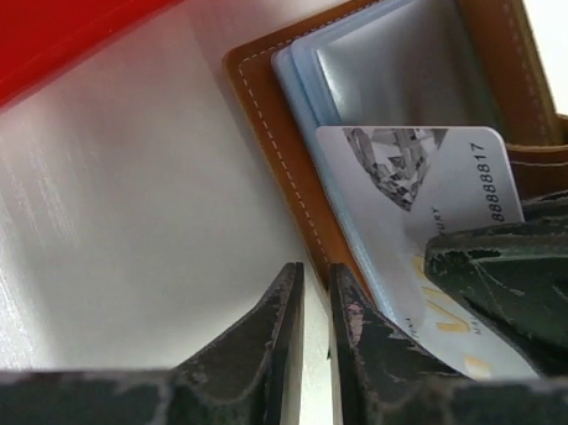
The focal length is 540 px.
Prompt: Pick the farther one: the spot at (567, 10) or the spot at (187, 131).
A. the spot at (567, 10) B. the spot at (187, 131)
Response: A

Prompt: Are the camera and the spot at (52, 94) more than 5 cm apart?
A. No B. Yes
Response: B

Prompt: Tell me the distance between the camera and the spot at (400, 109).
A. 13.7 cm B. 6.5 cm
Response: A

Prompt: Estimate the real-world distance between the spot at (567, 10) and the spot at (167, 402).
A. 87.6 cm B. 44.2 cm C. 22.3 cm
Response: C

Prompt: How far off is the spot at (110, 282) from whoever took this picture?
A. 27.4 cm B. 13.4 cm C. 6.5 cm
Response: B

Prompt: how far between the spot at (172, 20) and the spot at (52, 94)
A. 7.6 cm B. 11.3 cm C. 3.5 cm D. 5.1 cm
Response: C

